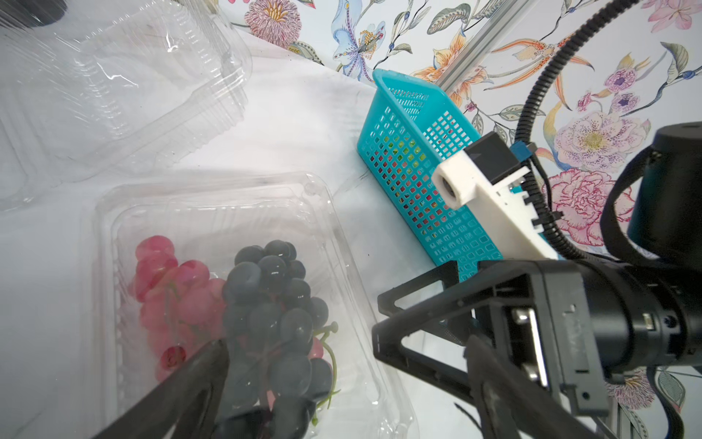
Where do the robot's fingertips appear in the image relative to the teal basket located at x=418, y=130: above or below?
Below

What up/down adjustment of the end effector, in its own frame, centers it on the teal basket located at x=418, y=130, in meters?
Up by 0.040 meters

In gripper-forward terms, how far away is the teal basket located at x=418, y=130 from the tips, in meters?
Approximately 0.236 meters

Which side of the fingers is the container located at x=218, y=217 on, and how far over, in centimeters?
Left by 11.2 centimeters

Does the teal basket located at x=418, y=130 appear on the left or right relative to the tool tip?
Right

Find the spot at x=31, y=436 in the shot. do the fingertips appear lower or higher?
Higher

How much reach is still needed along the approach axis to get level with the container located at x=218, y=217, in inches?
Approximately 5.0 inches

